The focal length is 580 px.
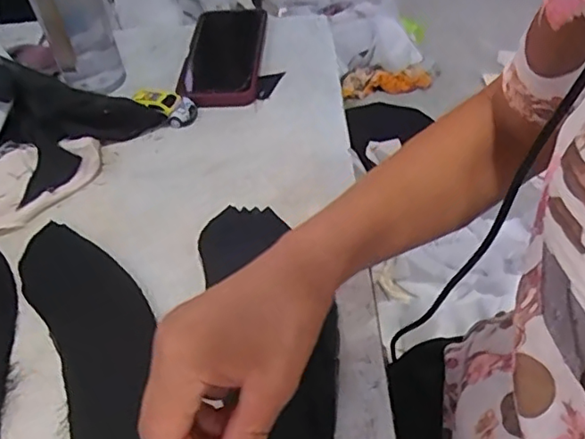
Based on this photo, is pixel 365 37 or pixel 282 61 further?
pixel 365 37

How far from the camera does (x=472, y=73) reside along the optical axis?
131.6 centimetres

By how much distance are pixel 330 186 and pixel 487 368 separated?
190 millimetres

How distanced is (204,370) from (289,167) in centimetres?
28.6

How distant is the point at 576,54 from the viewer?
285mm

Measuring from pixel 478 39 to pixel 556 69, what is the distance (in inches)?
48.14

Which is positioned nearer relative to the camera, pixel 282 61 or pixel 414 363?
pixel 414 363

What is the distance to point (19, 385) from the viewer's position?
0.381 metres

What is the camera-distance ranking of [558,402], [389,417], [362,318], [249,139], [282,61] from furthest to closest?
[282,61] → [249,139] → [362,318] → [389,417] → [558,402]

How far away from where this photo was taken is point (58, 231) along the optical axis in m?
0.461

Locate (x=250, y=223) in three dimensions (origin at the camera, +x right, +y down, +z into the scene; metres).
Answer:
(-0.034, 0.003, 0.459)

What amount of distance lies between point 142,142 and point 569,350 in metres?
0.406

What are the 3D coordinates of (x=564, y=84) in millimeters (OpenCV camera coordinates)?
(142, -71, 299)

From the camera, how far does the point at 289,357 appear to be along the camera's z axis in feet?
0.871

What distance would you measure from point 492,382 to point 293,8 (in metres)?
1.251

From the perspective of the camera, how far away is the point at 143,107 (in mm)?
550

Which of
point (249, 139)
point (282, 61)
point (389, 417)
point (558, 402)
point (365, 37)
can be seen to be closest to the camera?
point (558, 402)

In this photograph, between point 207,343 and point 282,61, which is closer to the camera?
point 207,343

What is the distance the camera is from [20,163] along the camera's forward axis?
1.682 ft

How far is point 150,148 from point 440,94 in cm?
90.8

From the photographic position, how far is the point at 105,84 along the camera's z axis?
60.2cm

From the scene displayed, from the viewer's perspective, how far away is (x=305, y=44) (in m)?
0.632

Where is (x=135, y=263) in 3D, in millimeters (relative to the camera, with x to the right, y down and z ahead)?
(-119, 34, 443)
